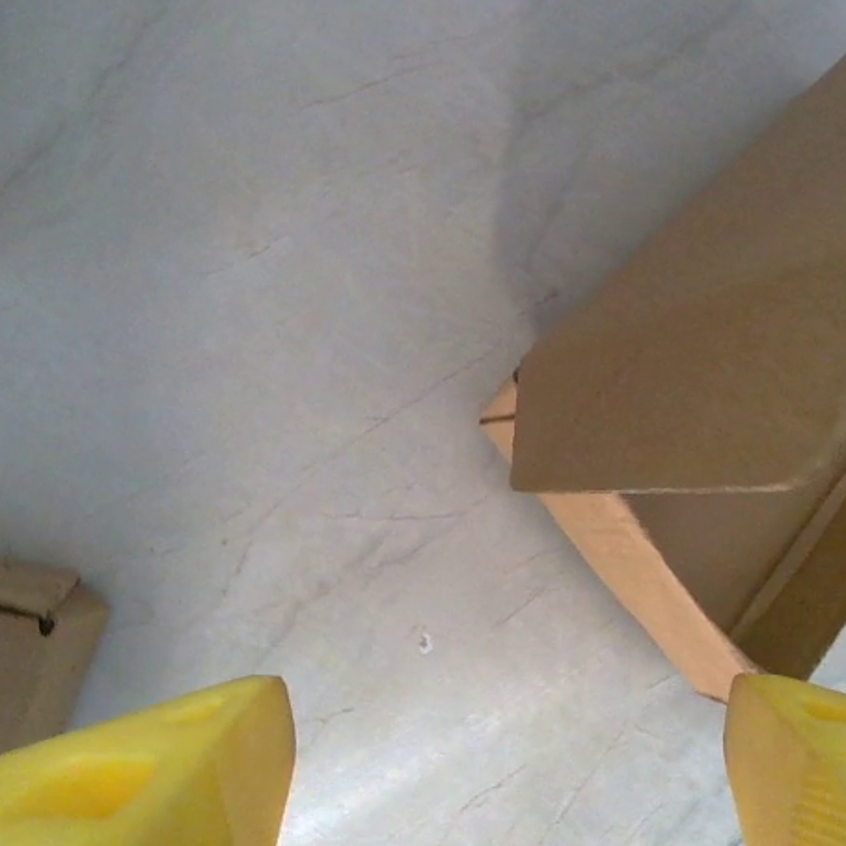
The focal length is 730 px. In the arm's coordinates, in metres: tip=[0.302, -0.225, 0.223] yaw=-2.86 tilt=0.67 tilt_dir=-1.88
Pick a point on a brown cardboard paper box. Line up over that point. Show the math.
Brown cardboard paper box: pixel (740, 427)
Going straight down, the gripper lands at: (288, 576)
Offset right in the image ≈ 0.064 m
Offset up in the image ≈ 0.042 m
Image right, in the arm's axes = (cos(yaw), sin(yaw)) = (cos(-2.86), sin(-2.86)) = (-0.961, -0.278)
Image up, in the arm's axes = (-sin(yaw), cos(yaw)) = (0.278, -0.961)
Move = offset right × image right + offset up × image up = 0.064 × (-0.961, -0.278) + 0.042 × (0.278, -0.961) = (-0.050, -0.058) m
Target = tip + move = (0.302, -0.225) + (-0.050, -0.058) = (0.252, -0.283) m
Distance to move = √((-0.050)² + (-0.058)²) = 0.077 m
Lined up already (within 0.02 m)? 0.077 ≥ 0.02, so no
